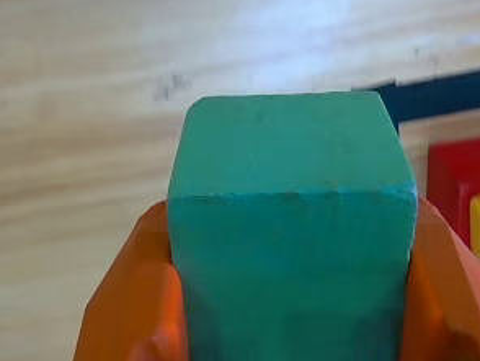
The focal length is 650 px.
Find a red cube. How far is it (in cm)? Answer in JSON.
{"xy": [466, 170], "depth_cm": 27.6}
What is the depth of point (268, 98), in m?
0.13
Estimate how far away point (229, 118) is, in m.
0.12
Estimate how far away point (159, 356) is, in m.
0.10
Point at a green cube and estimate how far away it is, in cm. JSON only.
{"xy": [291, 196], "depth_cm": 10.2}
